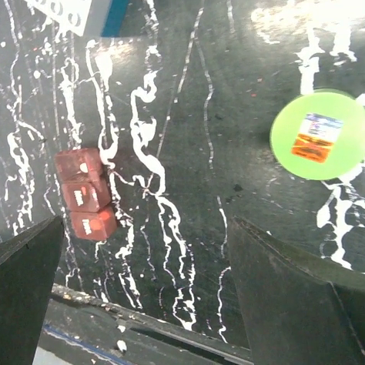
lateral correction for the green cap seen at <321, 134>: right
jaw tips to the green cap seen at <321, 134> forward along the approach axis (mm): 44
